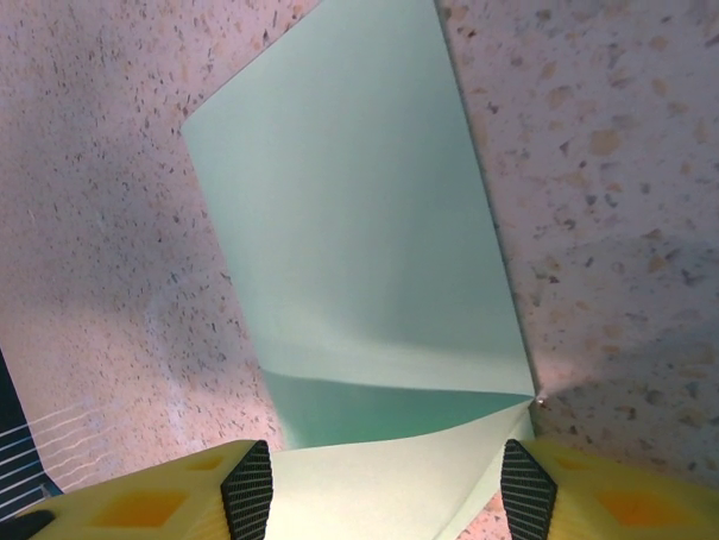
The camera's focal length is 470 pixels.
Pointing the TCP at the sheet at (354, 238) means moving it in the image up.
To be in line with the sheet at (354, 238), the fingertips should slide 8 mm left.
The approach-axis offset between the TCP and the sheet at (354, 238) is 39 mm.
